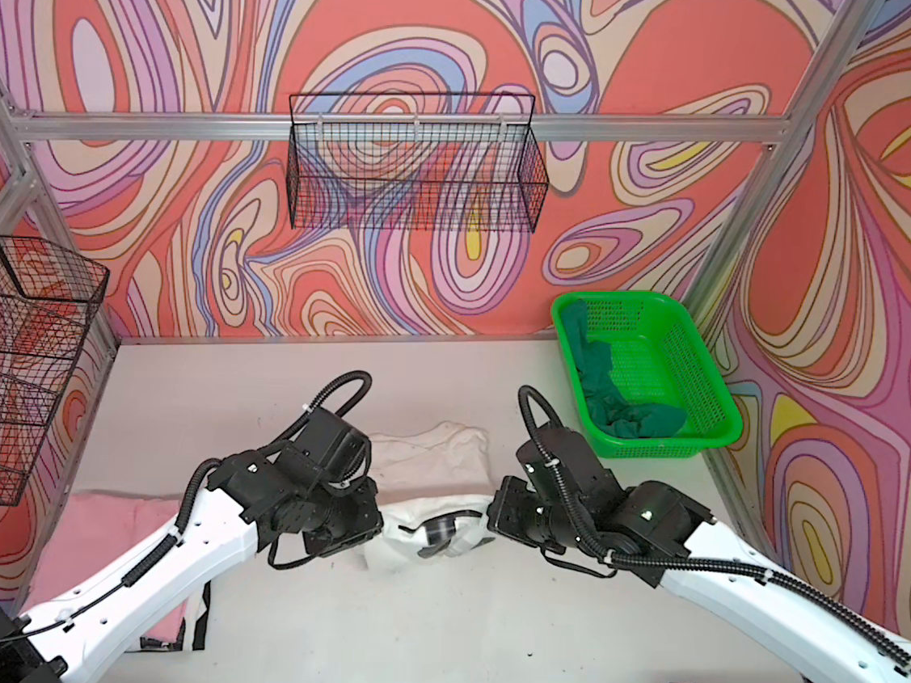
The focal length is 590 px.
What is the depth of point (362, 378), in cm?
64.4
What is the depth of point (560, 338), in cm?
112.8
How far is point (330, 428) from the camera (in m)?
0.591
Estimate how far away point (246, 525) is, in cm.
50.5
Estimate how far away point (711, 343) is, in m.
1.176
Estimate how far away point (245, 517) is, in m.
0.507
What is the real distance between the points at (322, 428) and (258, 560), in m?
0.417
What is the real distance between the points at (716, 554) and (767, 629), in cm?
6.3
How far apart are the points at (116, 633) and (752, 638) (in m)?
0.500
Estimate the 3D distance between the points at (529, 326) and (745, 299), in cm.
39.4
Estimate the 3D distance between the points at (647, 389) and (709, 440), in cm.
21.2
